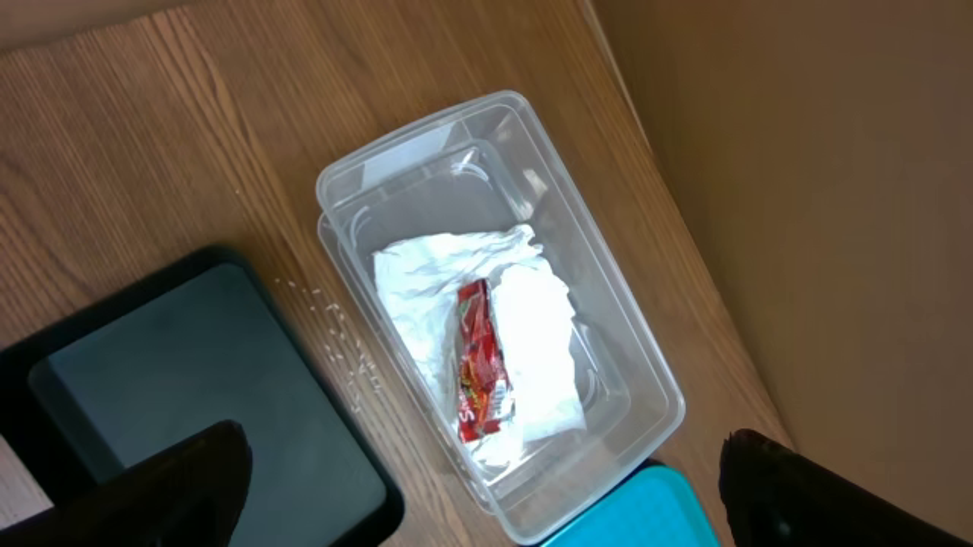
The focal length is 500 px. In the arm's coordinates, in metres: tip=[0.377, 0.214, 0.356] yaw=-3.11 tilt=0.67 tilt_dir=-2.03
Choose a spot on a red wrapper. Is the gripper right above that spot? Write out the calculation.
Red wrapper: at (484, 382)
Where the gripper would land: (342, 358)
Gap right in the picture ≈ 0.111 m
Gap up in the picture ≈ -0.017 m
Picture right, in the arm's axes = (cos(yaw), sin(yaw)) = (cos(-3.11), sin(-3.11)) = (-1.000, -0.032)
Picture up, in the arm's axes = (-sin(yaw), cos(yaw)) = (0.032, -1.000)
Move = gap right · picture right + gap up · picture up = 0.111 · (-1.000, -0.032) + (-0.017) · (0.032, -1.000) = (-0.112, 0.013) m
Goal = tip + move = (0.377, 0.214) + (-0.112, 0.013) = (0.265, 0.227) m
Length of the move = √((-0.112)² + 0.013²) = 0.113 m
Lined up (within 0.02 m)? 0.113 ≥ 0.02, so no
